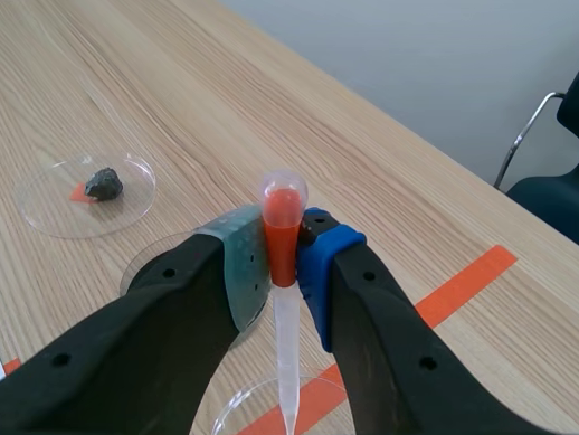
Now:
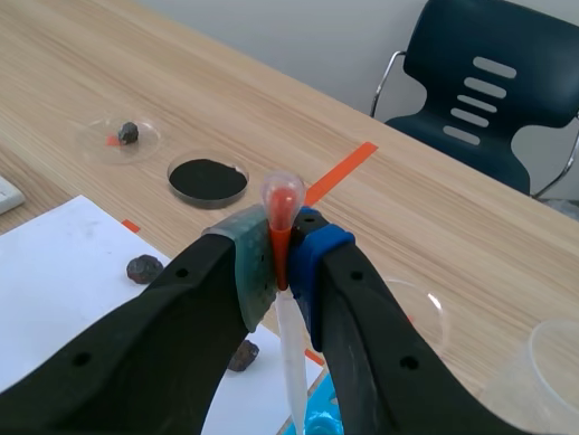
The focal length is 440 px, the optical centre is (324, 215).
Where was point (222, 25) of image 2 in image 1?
[331, 41]
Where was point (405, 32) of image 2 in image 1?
[565, 68]
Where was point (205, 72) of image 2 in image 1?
[268, 97]
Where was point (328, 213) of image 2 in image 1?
hidden
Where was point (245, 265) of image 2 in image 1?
on the gripper
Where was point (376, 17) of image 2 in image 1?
[528, 45]
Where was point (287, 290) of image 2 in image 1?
on the gripper
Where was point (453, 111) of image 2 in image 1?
out of view
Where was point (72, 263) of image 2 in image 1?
out of view
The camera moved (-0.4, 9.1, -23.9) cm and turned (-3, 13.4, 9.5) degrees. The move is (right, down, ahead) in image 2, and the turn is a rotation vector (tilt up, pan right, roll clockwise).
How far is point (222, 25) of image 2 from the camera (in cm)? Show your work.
Same point in image 1: (331, 41)
Lens distortion: small
Without the rotation = (331, 41) rotated by (3, -13.4, -9.5) degrees = (193, 18)
Parallax in x = 193 - 222 = -29 px
Pixels from centre = 193 - 324 = -131 px
Depth = (focal length · move right - pixels from centre · move ahead) / parallax = (440 · (-0.4) - (-131) · (-23.9)) / (-29) = (-176 - 3130.9) / (-29) = -3306.9 / (-29) = 114.0 cm
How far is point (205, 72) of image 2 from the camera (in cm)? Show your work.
Same point in image 1: (268, 97)
Lens distortion: small
Without the rotation = (268, 97) rotated by (3, -13.4, -9.5) degrees = (134, 84)
Parallax in x = 134 - 205 = -71 px
Pixels from centre = 134 - 324 = -190 px
Depth = (focal length · move right - pixels from centre · move ahead) / parallax = (440 · (-0.4) - (-190) · (-23.9)) / (-71) = (-176 - 4541) / (-71) = -4717 / (-71) = 66.4 cm
